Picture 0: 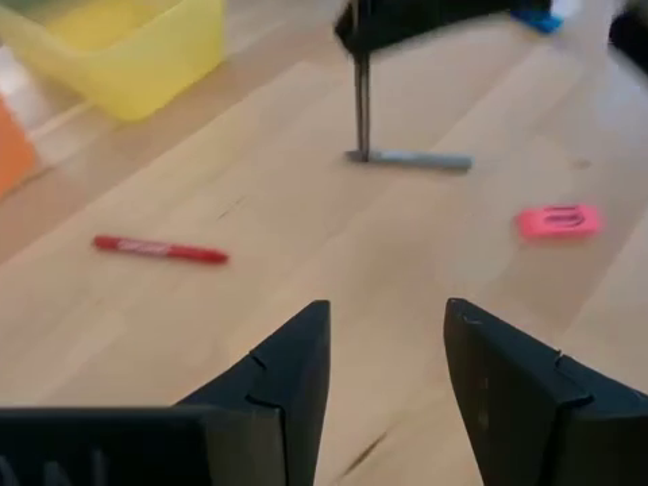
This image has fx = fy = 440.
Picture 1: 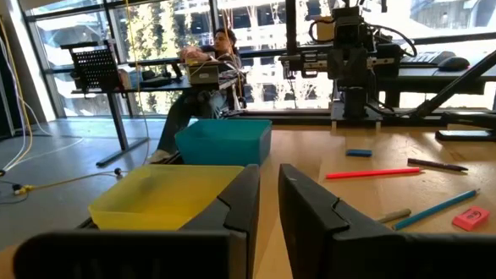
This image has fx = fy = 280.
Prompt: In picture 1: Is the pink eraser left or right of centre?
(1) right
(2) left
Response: (1) right

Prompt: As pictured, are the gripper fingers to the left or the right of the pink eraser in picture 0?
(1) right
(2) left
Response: (2) left

